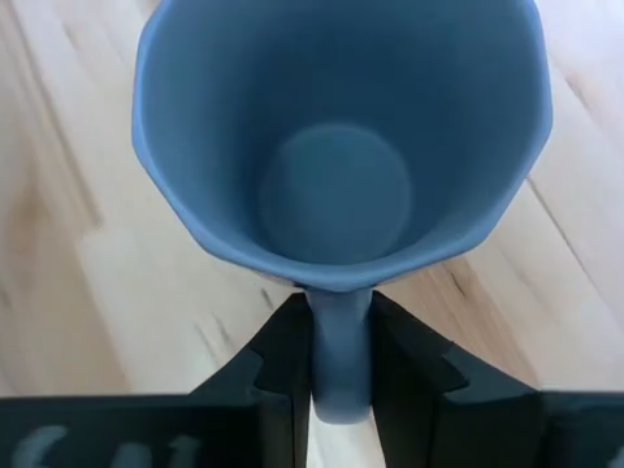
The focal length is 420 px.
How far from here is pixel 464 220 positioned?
0.289 feet

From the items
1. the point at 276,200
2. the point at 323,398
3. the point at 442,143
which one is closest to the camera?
the point at 323,398

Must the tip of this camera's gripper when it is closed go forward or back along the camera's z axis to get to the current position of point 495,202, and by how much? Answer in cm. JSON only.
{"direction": "back", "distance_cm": 2.9}

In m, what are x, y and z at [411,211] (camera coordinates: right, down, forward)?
(0.032, -0.007, 0.139)

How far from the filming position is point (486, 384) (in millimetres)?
62

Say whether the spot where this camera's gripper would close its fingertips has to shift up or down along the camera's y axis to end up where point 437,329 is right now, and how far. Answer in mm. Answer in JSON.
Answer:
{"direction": "down", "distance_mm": 24}

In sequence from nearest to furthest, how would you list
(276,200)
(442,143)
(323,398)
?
(323,398), (442,143), (276,200)

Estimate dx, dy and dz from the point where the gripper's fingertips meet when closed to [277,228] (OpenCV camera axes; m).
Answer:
(-0.018, -0.022, 0.033)

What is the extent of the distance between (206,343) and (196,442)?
0.18 metres

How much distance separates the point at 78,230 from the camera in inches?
8.67

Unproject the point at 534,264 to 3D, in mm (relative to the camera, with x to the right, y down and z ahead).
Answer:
(104, 14, 199)

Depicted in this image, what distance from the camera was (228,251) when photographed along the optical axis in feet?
0.26

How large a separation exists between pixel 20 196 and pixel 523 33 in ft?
0.82

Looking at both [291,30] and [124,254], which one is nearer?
[291,30]

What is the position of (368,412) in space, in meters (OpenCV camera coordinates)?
(0.013, 0.042, 0.099)

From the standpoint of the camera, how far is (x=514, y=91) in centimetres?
9.1

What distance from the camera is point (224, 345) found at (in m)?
0.20

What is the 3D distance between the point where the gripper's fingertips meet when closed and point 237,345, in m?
0.11

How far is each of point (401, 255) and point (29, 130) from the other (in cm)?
24.3

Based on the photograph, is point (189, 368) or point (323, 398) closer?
point (323, 398)

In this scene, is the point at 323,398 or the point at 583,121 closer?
the point at 323,398

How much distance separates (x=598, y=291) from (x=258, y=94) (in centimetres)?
17.6

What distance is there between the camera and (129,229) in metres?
0.22

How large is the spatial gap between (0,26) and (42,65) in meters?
0.04

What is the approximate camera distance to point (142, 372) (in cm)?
20.4

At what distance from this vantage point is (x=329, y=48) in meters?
0.12

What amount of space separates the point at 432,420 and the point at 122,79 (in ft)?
0.79
